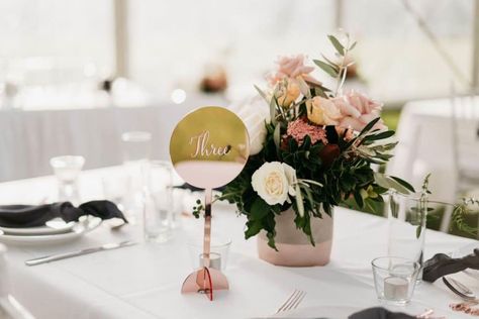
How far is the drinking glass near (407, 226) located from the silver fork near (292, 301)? Roughly 0.22 m
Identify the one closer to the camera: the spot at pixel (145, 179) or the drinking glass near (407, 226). The drinking glass near (407, 226)
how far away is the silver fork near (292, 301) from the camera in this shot Roughly 1.55 m
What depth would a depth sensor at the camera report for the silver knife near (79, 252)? Roughly 1.75 m
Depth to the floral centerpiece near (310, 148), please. Roughly 1.61 m
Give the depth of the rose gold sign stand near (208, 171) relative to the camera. Roughly 1.61 m
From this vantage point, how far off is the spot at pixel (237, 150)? Roughly 1.60 m
